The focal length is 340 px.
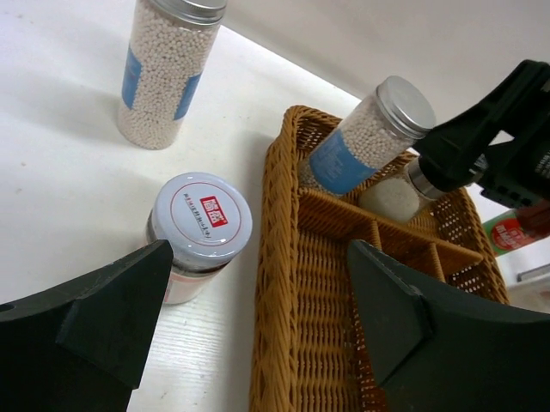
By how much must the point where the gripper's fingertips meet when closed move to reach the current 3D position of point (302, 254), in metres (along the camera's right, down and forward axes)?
(0.038, 0.027, 0.185)

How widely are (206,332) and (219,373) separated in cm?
3.2

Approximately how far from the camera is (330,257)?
35.4 cm

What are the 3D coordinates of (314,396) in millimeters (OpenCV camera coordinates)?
(38, 151, 270)

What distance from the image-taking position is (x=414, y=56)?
0.54 metres

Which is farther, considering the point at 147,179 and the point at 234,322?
the point at 147,179

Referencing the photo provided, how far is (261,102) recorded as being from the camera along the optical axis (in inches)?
17.44

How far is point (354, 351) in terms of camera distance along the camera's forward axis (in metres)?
0.30

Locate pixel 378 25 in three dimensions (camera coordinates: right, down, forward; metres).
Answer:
(0.168, -0.284, 0.508)

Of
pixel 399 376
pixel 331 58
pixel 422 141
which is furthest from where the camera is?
pixel 331 58

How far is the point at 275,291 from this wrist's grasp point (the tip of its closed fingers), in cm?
11.8

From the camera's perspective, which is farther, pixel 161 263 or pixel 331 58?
pixel 331 58

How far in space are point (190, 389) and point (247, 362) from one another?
0.05m

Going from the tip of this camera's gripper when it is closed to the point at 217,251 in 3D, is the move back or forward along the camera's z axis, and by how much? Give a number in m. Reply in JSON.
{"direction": "forward", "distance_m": 0.045}

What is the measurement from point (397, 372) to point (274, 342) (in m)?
0.15

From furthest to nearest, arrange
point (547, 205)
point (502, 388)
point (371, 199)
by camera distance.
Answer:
1. point (547, 205)
2. point (371, 199)
3. point (502, 388)

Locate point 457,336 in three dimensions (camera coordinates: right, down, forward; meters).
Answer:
(0.035, 0.024, 0.062)

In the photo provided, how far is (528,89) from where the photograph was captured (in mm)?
246

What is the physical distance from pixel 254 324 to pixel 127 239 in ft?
0.41

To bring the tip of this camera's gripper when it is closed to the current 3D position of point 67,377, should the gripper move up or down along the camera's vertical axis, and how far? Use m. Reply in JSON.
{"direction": "down", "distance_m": 0.022}

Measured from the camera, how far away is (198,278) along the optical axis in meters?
0.21

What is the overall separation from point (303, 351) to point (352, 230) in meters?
0.13

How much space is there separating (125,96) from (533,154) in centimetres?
32.8

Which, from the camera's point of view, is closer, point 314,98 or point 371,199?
point 371,199

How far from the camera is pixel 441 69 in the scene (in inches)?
21.91

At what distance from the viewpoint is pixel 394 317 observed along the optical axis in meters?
0.09

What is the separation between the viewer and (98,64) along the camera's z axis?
0.34m
